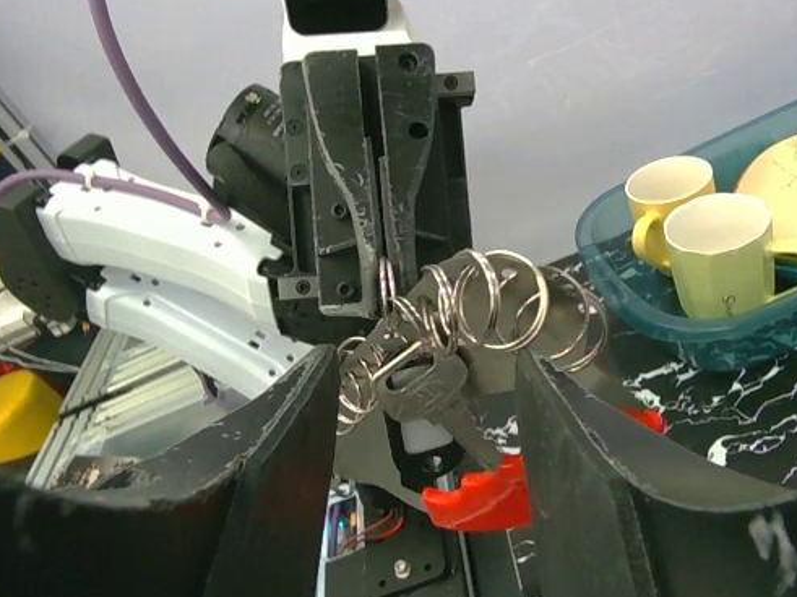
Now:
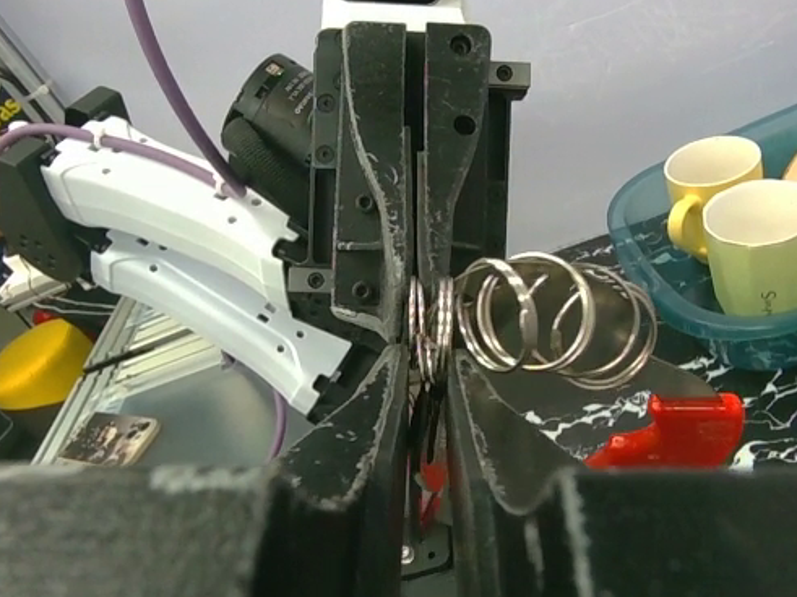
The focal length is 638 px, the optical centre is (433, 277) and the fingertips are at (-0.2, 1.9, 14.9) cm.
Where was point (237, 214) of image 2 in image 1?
[223, 239]
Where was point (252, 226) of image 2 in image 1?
[238, 248]
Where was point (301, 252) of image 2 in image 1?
[285, 267]
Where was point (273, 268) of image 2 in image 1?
[259, 286]
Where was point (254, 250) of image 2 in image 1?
[240, 271]
